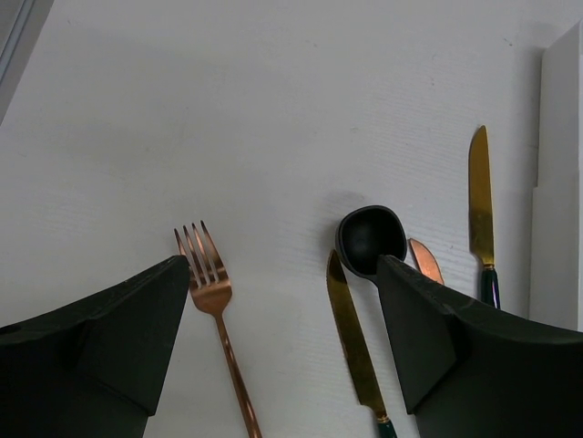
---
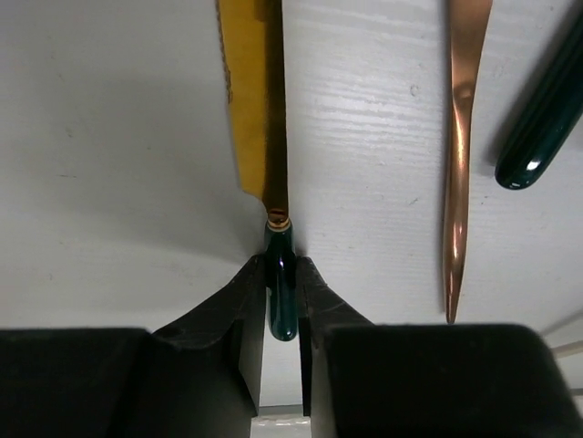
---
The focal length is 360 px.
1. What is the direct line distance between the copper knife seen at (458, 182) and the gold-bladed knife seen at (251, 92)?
My estimate is 7.9cm.
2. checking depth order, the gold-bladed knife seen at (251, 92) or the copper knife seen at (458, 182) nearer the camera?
The gold-bladed knife is closer to the camera.
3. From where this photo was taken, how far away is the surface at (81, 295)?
I'd say 15.4cm.
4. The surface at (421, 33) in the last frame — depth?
I'd estimate 9.1cm.
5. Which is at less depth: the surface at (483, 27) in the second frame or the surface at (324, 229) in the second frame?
The surface at (483, 27) in the second frame, I think.
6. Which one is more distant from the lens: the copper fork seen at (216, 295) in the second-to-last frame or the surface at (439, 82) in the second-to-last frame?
The surface at (439, 82) in the second-to-last frame lies farther out.
